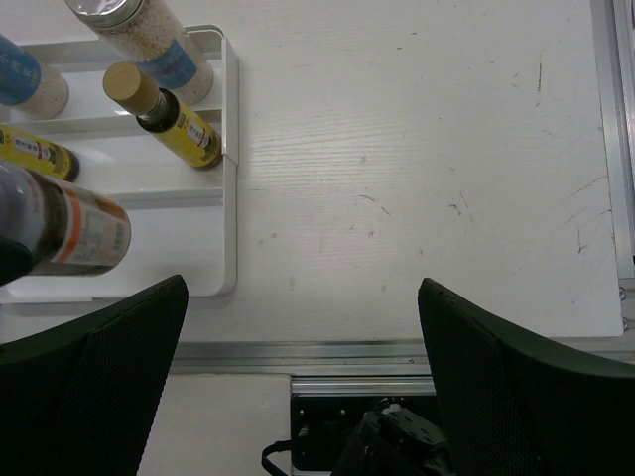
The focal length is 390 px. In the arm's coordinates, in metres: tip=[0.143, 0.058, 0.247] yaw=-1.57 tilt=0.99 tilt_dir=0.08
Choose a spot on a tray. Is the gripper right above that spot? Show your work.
Tray: pixel (182, 207)
Spot straight below the gripper: (340, 283)
Gap right in the picture ≈ -0.165 m
Gap up in the picture ≈ 0.077 m
Picture right, in the arm's axes = (cos(yaw), sin(yaw)) = (cos(-1.57), sin(-1.57)) = (0.001, -1.000)
Picture up, in the arm's axes = (-sin(yaw), cos(yaw)) = (1.000, 0.001)
Move = gap right × picture right + gap up × picture up = -0.165 × (0.001, -1.000) + 0.077 × (1.000, 0.001) = (0.077, 0.165) m
New position = tip + move = (0.143, 0.058) + (0.077, 0.165) = (0.220, 0.223) m
Length of the move = √(0.077² + 0.165²) = 0.182 m
Lined up (within 0.02 m)? 0.182 ≥ 0.02, so no
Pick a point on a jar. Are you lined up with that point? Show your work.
Jar: pixel (34, 88)
Spot straight below the gripper: (340, 283)
Gap right in the picture ≈ -0.305 m
Gap up in the picture ≈ 0.191 m
Picture right, in the arm's axes = (cos(yaw), sin(yaw)) = (cos(-1.57), sin(-1.57)) = (0.001, -1.000)
Picture up, in the arm's axes = (-sin(yaw), cos(yaw)) = (1.000, 0.001)
Move = gap right × picture right + gap up × picture up = -0.305 × (0.001, -1.000) + 0.191 × (1.000, 0.001) = (0.191, 0.305) m
New position = tip + move = (0.143, 0.058) + (0.191, 0.305) = (0.334, 0.363) m
Length of the move = √(0.191² + 0.305²) = 0.360 m
Lined up (within 0.02 m)? 0.360 ≥ 0.02, so no
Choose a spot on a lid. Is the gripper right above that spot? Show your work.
Lid: pixel (129, 86)
Spot straight below the gripper: (340, 283)
Gap right in the picture ≈ -0.132 m
Gap up in the picture ≈ 0.130 m
Picture right, in the arm's axes = (cos(yaw), sin(yaw)) = (cos(-1.57), sin(-1.57)) = (0.001, -1.000)
Picture up, in the arm's axes = (-sin(yaw), cos(yaw)) = (1.000, 0.001)
Move = gap right × picture right + gap up × picture up = -0.132 × (0.001, -1.000) + 0.130 × (1.000, 0.001) = (0.130, 0.132) m
New position = tip + move = (0.143, 0.058) + (0.130, 0.132) = (0.273, 0.190) m
Length of the move = √(0.130² + 0.132²) = 0.185 m
Lined up (within 0.02 m)? 0.185 ≥ 0.02, so no
